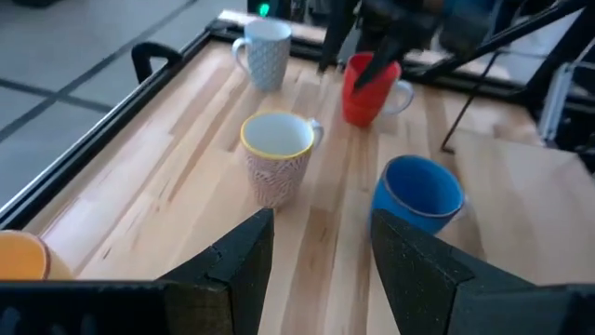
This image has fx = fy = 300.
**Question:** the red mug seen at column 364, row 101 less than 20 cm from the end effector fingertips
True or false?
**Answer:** False.

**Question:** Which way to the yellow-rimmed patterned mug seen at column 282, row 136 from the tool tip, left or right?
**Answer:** left

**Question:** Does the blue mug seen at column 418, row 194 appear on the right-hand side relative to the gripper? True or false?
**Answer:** True.

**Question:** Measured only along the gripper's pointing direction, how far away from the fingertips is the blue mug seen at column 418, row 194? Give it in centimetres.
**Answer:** 24.4

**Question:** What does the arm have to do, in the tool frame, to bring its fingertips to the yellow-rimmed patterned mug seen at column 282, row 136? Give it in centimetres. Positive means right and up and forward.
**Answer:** (-3.3, -3.5, 27.6)

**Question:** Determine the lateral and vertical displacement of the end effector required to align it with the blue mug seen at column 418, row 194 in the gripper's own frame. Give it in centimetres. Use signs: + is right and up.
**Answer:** (13.7, -9.9)

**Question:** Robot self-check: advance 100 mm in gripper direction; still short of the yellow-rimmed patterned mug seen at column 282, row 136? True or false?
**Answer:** True.

